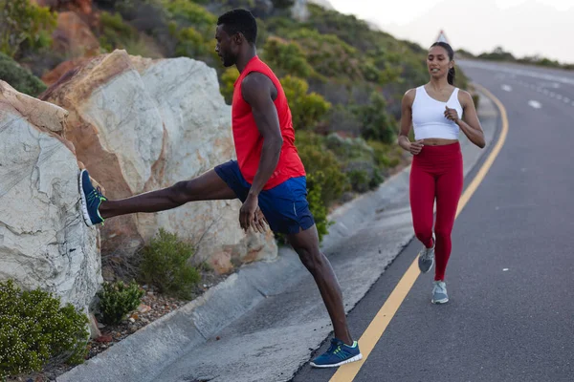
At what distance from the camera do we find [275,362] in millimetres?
5215

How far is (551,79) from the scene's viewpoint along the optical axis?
50.8 meters

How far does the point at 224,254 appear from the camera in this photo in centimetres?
764

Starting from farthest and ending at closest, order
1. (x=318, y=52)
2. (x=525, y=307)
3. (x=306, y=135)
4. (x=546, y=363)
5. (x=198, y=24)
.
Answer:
(x=318, y=52) > (x=198, y=24) > (x=306, y=135) > (x=525, y=307) > (x=546, y=363)

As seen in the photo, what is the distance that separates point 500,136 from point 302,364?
1831cm

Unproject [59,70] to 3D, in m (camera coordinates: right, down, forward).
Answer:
(-2.76, -1.47, 9.44)

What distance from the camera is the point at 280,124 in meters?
4.72

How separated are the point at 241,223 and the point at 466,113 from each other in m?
2.47

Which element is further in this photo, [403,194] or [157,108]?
[403,194]

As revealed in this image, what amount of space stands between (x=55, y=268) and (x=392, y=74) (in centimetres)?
2276

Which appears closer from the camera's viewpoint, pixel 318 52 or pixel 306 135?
pixel 306 135

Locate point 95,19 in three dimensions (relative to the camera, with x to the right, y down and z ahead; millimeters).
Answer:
(-4058, -3633, 16422)

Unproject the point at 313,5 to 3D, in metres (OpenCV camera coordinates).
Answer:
(1.50, -10.61, 44.25)

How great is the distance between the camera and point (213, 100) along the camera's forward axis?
312 inches

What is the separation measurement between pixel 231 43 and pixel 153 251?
2466mm

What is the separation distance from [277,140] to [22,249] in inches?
67.8

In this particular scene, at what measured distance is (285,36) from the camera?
1193 inches

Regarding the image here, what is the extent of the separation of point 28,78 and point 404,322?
5.15 m

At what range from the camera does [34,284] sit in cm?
482

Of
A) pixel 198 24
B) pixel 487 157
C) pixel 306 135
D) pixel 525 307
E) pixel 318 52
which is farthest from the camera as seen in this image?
pixel 318 52

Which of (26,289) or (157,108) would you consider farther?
(157,108)

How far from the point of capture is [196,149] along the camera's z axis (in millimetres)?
7602

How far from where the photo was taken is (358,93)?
68.8 feet
